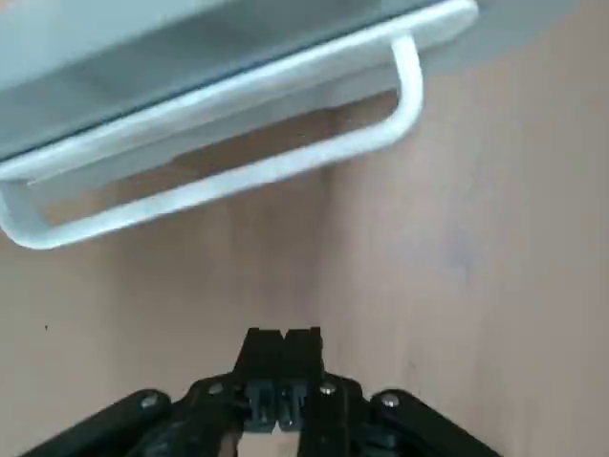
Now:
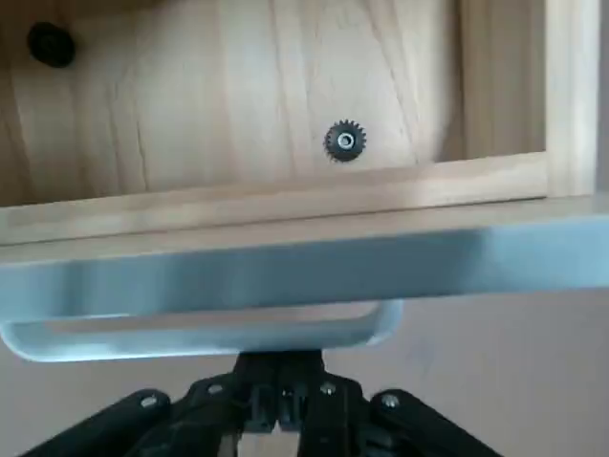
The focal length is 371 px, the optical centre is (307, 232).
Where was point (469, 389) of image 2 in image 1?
[520, 286]
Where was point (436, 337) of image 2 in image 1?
[472, 236]
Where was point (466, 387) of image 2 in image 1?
[515, 285]
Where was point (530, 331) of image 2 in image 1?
[574, 209]
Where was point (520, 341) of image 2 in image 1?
[566, 222]
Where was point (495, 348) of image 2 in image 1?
[539, 235]
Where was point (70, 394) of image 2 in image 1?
[110, 370]
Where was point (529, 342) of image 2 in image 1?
[575, 222]
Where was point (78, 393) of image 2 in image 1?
[118, 367]
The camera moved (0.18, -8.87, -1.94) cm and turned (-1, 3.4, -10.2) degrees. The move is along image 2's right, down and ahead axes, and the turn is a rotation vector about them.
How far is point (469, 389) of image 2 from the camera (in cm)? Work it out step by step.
Same point in image 1: (520, 286)
Lens distortion: small
With the camera's turn undone = (520, 286) rotated by (1, -3.4, 10.2) degrees = (479, 312)
Shift in y = 312 − 389 = -77 px
Pixels from centre = 312 − 232 = 80 px
Depth = (focal length × move down − pixels from centre × move ahead) ÷ shift = (371 × (-8.87) − 80 × (-1.94)) ÷ (-77) = (-3290.77 − (-155.2)) ÷ (-77) = -3135.57 ÷ (-77) = 40.7 cm
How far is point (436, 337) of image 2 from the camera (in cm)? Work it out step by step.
Same point in image 1: (472, 236)
Lens distortion: small
With the camera's turn undone = (472, 236) rotated by (1, -3.4, 10.2) degrees = (444, 256)
Shift in y = 256 − 337 = -81 px
Pixels from centre = 256 − 232 = 24 px
Depth = (focal length × move down − pixels from centre × move ahead) ÷ shift = (371 × (-8.87) − 24 × (-1.94)) ÷ (-81) = (-3290.77 − (-46.56)) ÷ (-81) = -3244.21 ÷ (-81) = 40.1 cm
